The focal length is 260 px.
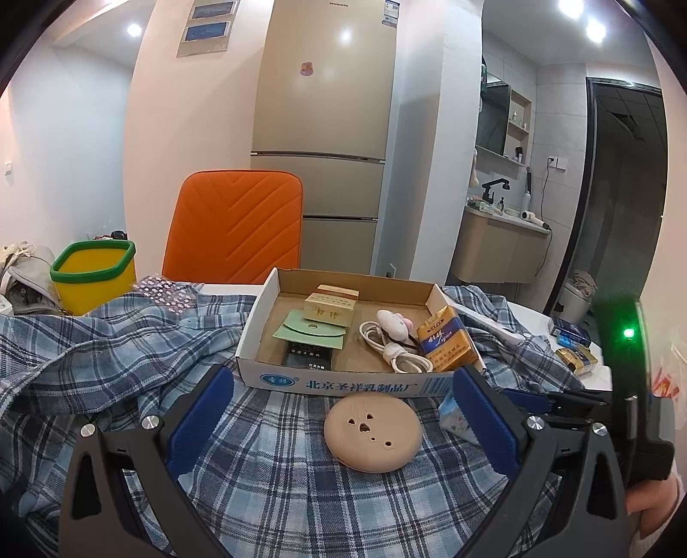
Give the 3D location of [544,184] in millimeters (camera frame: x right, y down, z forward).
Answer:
(1566, -820, 1492)

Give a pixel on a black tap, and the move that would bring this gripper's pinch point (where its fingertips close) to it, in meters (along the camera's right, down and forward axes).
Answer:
[486,194], offset (1.013, -0.716, 1.463)

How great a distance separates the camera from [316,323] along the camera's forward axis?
296 mm

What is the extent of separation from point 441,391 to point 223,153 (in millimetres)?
1527

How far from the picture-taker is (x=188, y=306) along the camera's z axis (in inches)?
12.56

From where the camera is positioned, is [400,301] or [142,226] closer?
[400,301]

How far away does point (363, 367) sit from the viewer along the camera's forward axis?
0.913 feet

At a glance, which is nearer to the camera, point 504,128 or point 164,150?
point 164,150

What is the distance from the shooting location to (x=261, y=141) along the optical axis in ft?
2.713

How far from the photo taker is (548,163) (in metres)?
1.405

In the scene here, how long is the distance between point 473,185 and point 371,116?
656mm

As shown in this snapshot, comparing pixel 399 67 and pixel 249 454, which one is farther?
pixel 399 67

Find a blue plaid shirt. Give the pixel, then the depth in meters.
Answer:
[129, 343], 0.191 meters

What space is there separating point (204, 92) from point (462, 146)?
141.8 centimetres

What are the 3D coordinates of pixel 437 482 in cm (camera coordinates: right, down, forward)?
(7.4, 15.2, 15.8)

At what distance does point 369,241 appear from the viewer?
111.2 centimetres

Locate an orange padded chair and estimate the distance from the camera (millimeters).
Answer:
[234, 225], 561 millimeters

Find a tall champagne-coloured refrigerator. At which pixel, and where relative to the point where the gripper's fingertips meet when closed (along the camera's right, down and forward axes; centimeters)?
(320,128), offset (-8.8, -63.4, 71.9)

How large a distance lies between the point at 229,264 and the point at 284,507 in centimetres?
54.9

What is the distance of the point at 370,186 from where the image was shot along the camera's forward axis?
0.999 m

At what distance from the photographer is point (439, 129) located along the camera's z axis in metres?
0.998
